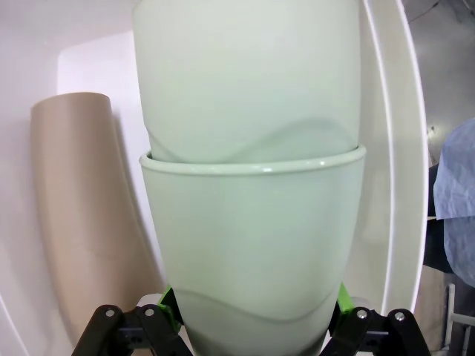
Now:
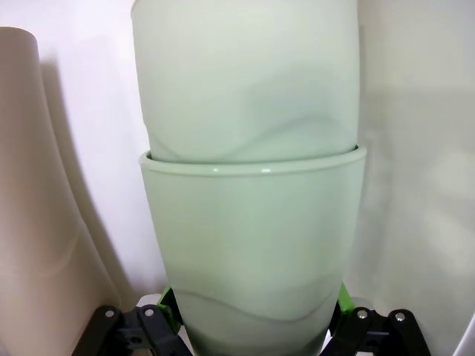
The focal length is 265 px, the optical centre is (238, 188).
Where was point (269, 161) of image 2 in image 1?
moved
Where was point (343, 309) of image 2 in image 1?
on the gripper
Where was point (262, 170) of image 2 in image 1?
moved
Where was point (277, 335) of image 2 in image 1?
moved
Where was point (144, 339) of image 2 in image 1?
on the gripper
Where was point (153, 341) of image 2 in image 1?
on the gripper
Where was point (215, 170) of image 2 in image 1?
moved
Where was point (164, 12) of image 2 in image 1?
on the gripper
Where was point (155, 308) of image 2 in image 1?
on the gripper
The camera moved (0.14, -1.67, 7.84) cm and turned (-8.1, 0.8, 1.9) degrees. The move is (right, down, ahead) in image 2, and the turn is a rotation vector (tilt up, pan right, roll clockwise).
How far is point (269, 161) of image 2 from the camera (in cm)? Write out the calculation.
In image 1: it moved, so can't triangulate
Estimated depth ≈ 5.7 cm
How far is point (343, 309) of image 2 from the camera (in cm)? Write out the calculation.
In image 1: it moves with the camera, so can't triangulate
Estimated depth ≈ 9.1 cm
